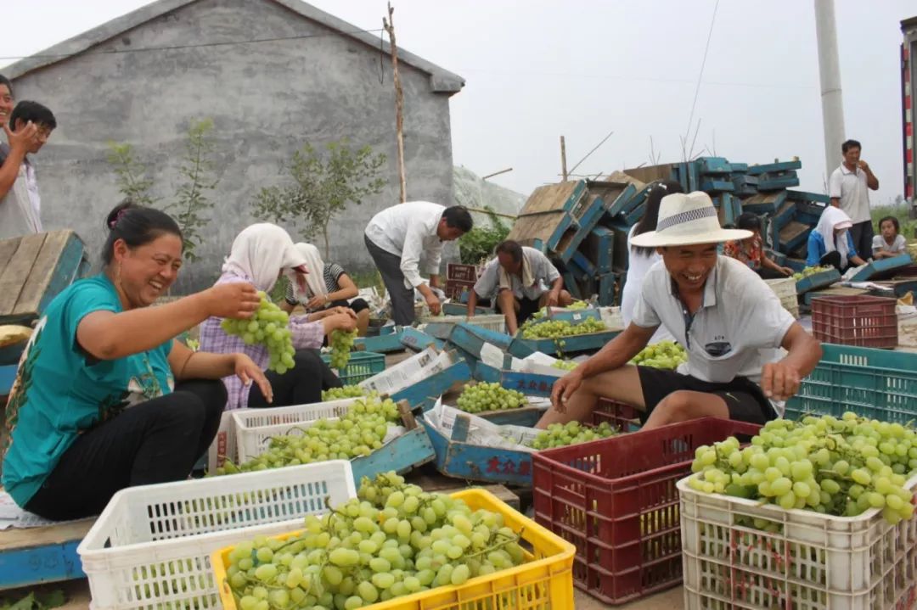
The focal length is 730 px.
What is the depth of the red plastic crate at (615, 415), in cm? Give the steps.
Opposite edges: (592, 411), (641, 425)
Physical size ≈ 25.4 cm
Apparent size = √((641 − 592)² + (425 − 411)²) = 51 px
Depth = focal length × physical size / apparent size = 730 × 25.4 / 51 = 363.6 cm
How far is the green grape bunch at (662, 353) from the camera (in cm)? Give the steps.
Opposite edges: (633, 357), (685, 361)
Physical size ≈ 32.1 cm
Apparent size = √((685 − 633)² + (361 − 357)²) = 52 px
Depth = focal length × physical size / apparent size = 730 × 32.1 / 52 = 450.6 cm
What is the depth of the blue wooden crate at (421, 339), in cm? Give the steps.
Opposite edges: (400, 330), (443, 348)
Physical size ≈ 35.3 cm
Apparent size = √((443 − 400)² + (348 − 330)²) = 47 px
Depth = focal length × physical size / apparent size = 730 × 35.3 / 47 = 548.3 cm
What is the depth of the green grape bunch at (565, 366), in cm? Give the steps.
Opposite edges: (551, 365), (578, 363)
Physical size ≈ 18.2 cm
Apparent size = √((578 − 551)² + (365 − 363)²) = 27 px
Depth = focal length × physical size / apparent size = 730 × 18.2 / 27 = 492.1 cm
